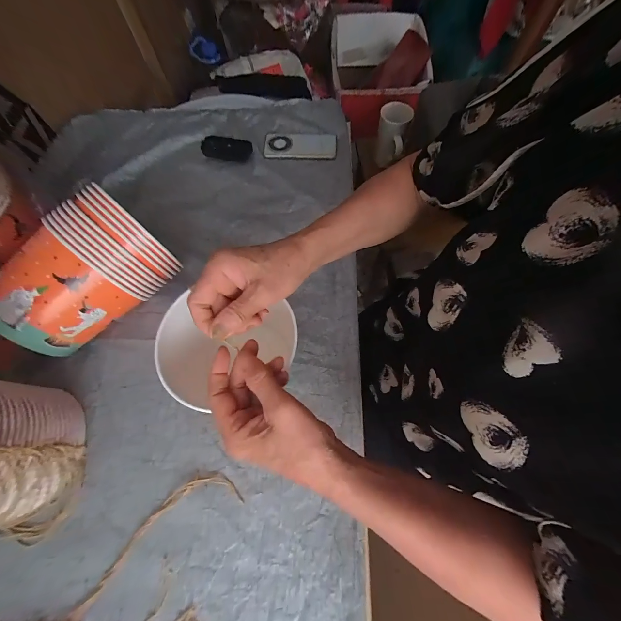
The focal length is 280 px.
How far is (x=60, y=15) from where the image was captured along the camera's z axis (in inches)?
29.57

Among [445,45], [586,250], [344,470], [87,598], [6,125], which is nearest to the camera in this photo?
[586,250]

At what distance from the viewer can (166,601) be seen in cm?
33.5

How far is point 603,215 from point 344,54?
5.400 feet

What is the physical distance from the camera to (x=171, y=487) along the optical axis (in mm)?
380

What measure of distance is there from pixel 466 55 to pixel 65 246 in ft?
6.115

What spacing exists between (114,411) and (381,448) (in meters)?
0.409

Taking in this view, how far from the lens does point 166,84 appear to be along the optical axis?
1040 mm

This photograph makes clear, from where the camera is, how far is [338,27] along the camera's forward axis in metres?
1.220

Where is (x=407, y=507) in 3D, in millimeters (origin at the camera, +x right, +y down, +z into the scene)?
(81, 165, 234)

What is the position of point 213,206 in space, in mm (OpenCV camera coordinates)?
(-198, -212, 571)

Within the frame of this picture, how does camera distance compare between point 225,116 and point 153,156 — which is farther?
point 225,116

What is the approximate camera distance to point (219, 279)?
25.2 centimetres

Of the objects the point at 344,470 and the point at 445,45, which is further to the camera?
the point at 445,45

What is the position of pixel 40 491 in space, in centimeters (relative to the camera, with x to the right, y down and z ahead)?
(-33.5, 22.5, 34.7)

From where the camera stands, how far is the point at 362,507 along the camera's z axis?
22.9 cm

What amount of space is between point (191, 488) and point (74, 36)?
1233mm

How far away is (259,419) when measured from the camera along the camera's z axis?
244mm

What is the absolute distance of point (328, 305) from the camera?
486 mm

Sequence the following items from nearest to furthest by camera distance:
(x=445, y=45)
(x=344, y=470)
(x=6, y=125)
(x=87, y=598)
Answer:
(x=344, y=470), (x=87, y=598), (x=6, y=125), (x=445, y=45)

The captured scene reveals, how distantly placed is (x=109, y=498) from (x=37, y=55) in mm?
1267

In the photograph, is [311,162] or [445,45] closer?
[311,162]

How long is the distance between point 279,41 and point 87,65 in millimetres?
686
